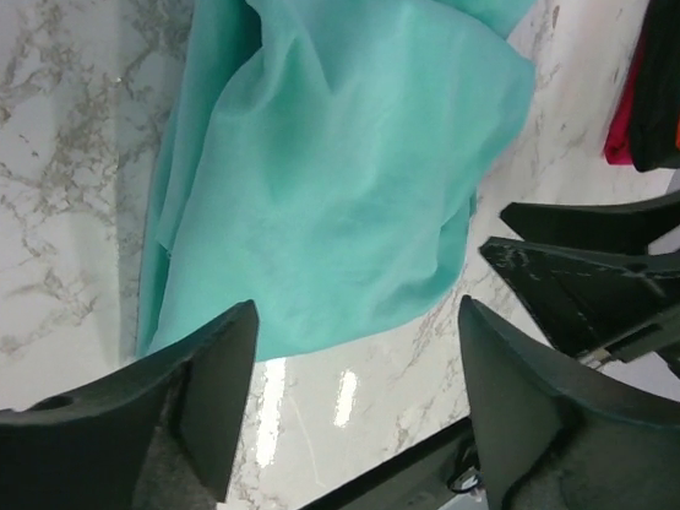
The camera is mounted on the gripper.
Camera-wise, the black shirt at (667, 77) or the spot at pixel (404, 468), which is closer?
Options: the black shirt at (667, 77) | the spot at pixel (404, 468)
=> the black shirt at (667, 77)
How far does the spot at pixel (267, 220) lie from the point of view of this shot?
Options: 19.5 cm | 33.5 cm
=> 19.5 cm
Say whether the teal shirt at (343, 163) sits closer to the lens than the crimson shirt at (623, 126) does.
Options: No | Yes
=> Yes
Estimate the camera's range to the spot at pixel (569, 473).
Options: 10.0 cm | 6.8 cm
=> 6.8 cm
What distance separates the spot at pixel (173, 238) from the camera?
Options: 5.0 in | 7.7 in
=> 7.7 in
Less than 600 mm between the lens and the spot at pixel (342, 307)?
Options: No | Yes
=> Yes
